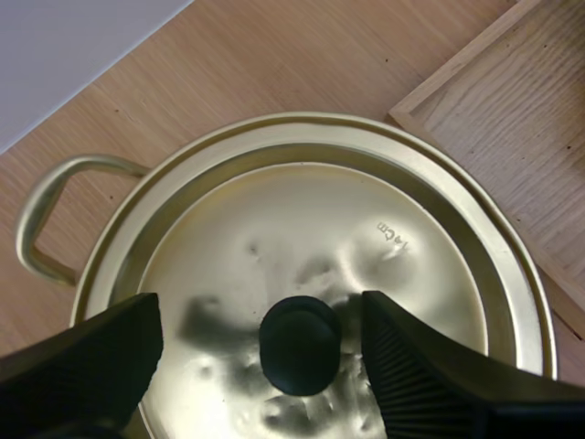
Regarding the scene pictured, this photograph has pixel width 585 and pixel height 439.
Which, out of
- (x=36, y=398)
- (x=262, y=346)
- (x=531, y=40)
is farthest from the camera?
(x=531, y=40)

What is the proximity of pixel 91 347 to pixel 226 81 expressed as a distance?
0.600ft

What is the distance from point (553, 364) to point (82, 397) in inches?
5.56

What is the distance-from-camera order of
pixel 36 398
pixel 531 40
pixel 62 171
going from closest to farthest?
pixel 36 398
pixel 62 171
pixel 531 40

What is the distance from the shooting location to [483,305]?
128mm

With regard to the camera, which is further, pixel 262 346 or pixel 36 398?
pixel 262 346

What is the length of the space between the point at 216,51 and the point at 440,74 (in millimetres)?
137

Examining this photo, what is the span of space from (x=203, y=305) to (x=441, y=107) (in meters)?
0.169

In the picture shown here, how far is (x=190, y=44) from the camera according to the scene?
0.230 m

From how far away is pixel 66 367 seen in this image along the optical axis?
0.072 metres

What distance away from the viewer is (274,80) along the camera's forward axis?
223 mm

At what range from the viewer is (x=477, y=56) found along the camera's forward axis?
20.8cm

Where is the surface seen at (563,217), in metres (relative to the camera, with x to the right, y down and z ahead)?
(0.145, 0.002, 0.192)

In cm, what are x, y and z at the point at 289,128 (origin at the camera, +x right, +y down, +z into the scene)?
(-0.3, -3.3, 13.8)

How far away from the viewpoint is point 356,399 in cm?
12.1

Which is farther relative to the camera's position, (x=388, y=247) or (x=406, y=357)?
(x=388, y=247)

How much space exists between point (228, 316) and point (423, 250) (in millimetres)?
76

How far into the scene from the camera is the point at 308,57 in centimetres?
22.4

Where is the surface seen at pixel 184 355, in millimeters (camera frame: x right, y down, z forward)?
(-41, 52, 130)

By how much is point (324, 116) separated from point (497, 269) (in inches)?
3.36

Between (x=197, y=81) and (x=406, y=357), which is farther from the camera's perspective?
(x=197, y=81)

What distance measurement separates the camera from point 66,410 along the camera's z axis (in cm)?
7.2

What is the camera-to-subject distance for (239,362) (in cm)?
12.5
